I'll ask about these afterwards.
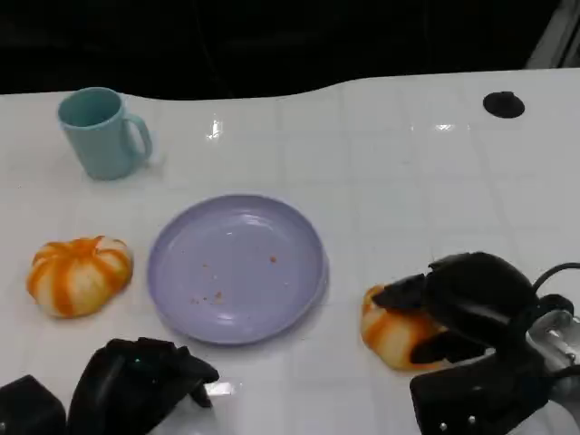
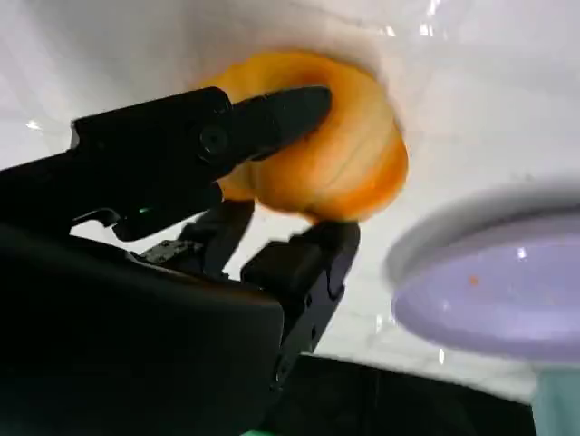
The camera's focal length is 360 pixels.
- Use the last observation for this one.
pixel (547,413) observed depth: 14.6 in
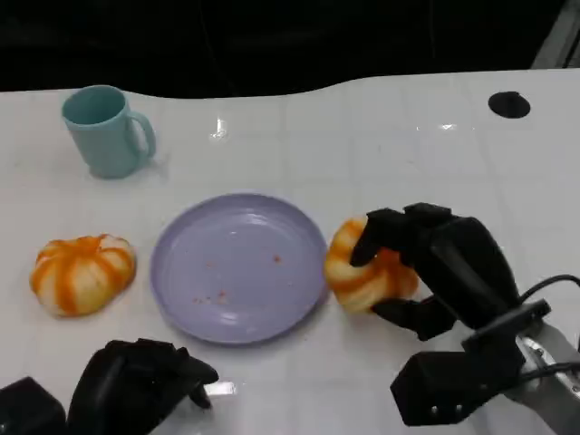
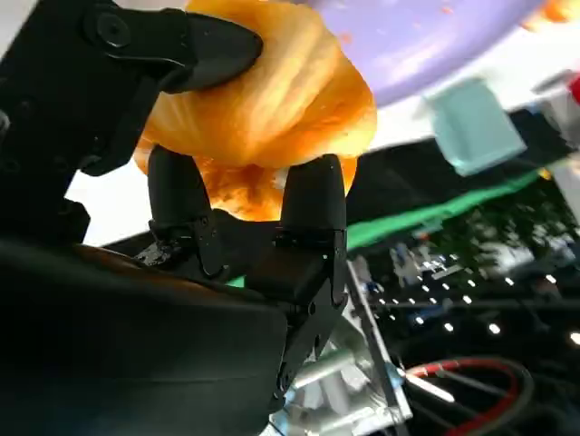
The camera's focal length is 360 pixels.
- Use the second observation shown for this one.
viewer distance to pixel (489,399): 27.4 in
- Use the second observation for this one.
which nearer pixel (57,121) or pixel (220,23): pixel (220,23)
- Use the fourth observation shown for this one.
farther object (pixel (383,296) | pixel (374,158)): pixel (383,296)
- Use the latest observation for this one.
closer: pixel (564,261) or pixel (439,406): pixel (564,261)
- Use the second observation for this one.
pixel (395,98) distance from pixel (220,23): 3.0 in
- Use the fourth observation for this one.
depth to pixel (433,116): 17.8 in
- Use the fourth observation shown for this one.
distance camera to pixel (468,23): 11.1 in
